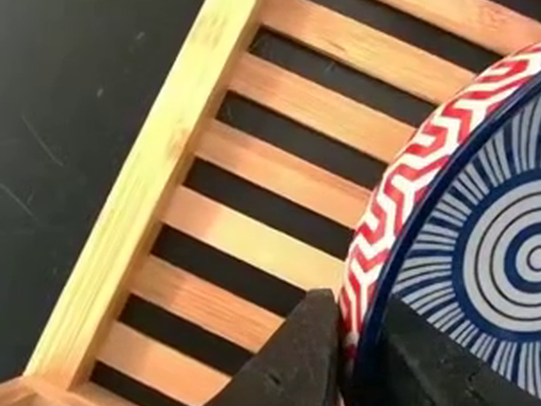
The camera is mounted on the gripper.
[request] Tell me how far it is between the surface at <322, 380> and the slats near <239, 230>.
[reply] 5 inches
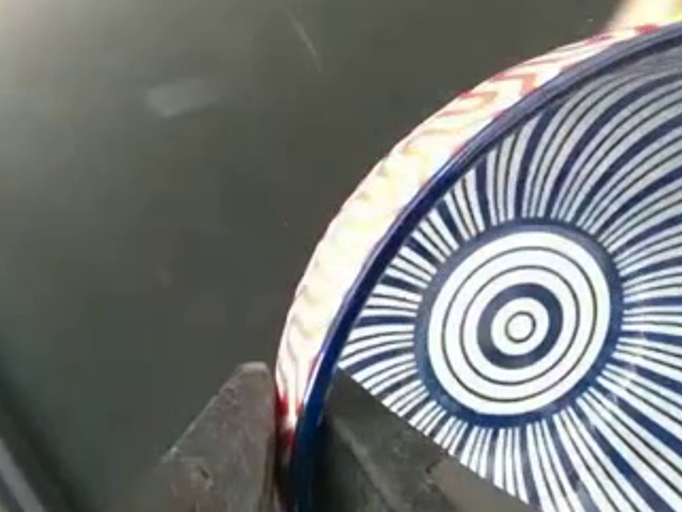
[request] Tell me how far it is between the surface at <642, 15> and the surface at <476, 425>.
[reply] 8 inches
